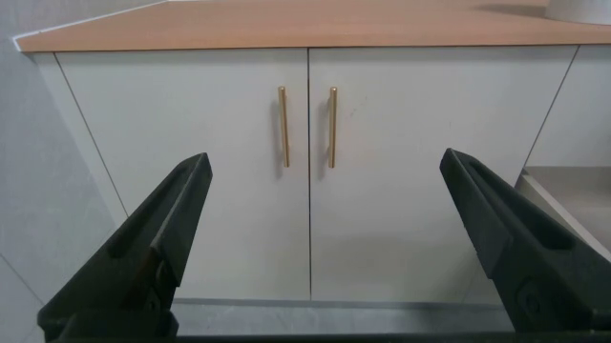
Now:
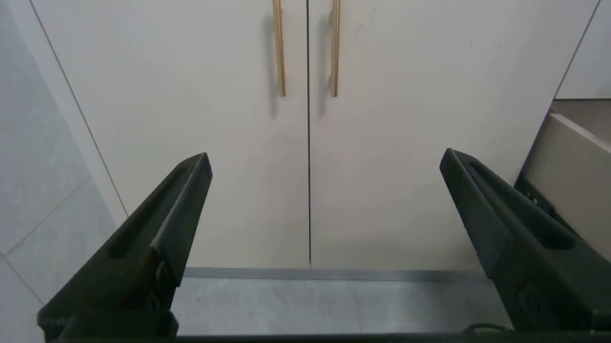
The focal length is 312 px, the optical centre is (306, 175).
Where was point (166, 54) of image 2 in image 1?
[184, 130]
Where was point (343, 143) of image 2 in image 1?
[339, 199]
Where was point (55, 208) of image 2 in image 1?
[85, 259]
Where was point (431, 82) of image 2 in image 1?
[417, 152]
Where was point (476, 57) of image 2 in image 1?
[456, 133]
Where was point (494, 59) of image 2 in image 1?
[471, 134]
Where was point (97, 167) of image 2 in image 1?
[120, 217]
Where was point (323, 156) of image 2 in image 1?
[322, 209]
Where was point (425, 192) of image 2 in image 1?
[413, 238]
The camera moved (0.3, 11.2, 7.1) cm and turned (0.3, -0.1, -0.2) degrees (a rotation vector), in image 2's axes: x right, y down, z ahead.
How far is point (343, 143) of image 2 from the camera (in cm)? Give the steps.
Same point in image 1: (339, 199)
Lens distortion: small
Corrected for the turn = (339, 199) rotated by (-0.3, 0.1, 0.2) degrees = (339, 201)
Parallax in y = 201 - 143 = 58 px
Pixels from centre = 201 - 175 = 26 px
Depth = (focal length · move down - pixels from centre · move ahead) / parallax = (312 · 11.2 - 26 · 7.1) / 58 = (3494.4 - 184.6) / 58 = 3309.8 / 58 = 57.1 cm
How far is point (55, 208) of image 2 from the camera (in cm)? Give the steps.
Same point in image 1: (85, 259)
Lens distortion: too large to triangulate
Depth by eye ≈ 54.1 cm
